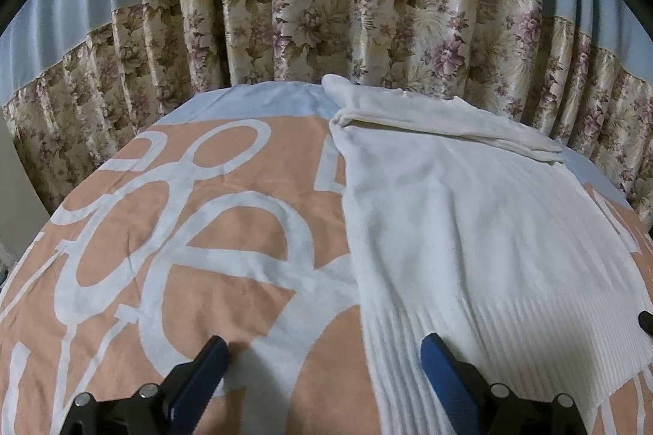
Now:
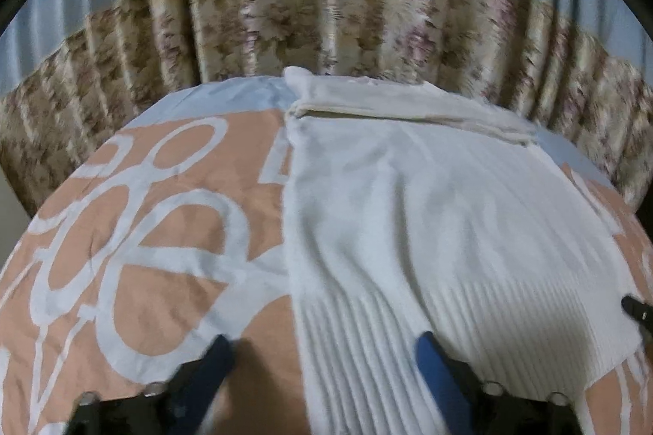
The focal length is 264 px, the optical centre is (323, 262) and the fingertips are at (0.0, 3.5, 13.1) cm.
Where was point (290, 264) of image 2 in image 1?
[358, 274]
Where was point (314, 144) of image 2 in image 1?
[365, 155]
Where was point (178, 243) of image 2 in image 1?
[235, 245]
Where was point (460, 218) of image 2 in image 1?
[507, 236]
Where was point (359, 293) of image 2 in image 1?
[421, 306]
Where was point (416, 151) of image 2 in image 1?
[459, 168]
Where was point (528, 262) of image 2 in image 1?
[564, 278]
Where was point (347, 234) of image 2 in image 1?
[411, 247]
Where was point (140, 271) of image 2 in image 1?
[192, 272]
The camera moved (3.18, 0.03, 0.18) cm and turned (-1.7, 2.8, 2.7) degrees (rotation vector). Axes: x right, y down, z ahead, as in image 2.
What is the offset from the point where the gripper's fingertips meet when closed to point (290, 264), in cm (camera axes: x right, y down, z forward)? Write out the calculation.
In image 1: (358, 274)
Lens distortion: small
Corrected for the turn = (358, 274) rotated by (1.7, -2.8, -2.7) degrees = (345, 265)
Parallax in x = 345 - 290 = 55 px
Pixels from centre = 345 - 323 = 22 px
Depth = (focal length × move right - pixels from centre × move ahead) / parallax = (264 × 3.18 - 22 × 0.18) / 55 = (839.52 - 3.96) / 55 = 835.56 / 55 = 15.2 cm
Right of the camera = (x - centre x) × depth / focal length = (290 - 323) × 15.2 / 264 = -1.9 cm
Down from the camera = (y - centre y) × depth / focal length = (264 - 262) × 15.2 / 264 = 0.1 cm
From the fingertips = (right, down, depth) - fingertips = (-1.9, 0.1, 15.2) - (0.0, 3.5, 13.1) = (-1.9, -3.4, 2.1) cm
Would the fingertips close on that exact spot? no
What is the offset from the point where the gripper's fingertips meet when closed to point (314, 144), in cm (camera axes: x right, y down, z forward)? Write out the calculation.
In image 1: (365, 155)
Lens distortion: too large to triangulate
Depth ≈ 23.0 cm
Right of the camera ≈ -0.8 cm
Down from the camera ≈ -11.0 cm
From the fingertips = (right, down, depth) - fingertips = (-0.8, -11.0, 23.0) - (0.0, 3.5, 13.1) = (-0.8, -14.5, 9.9) cm
Would the fingertips close on that exact spot? no
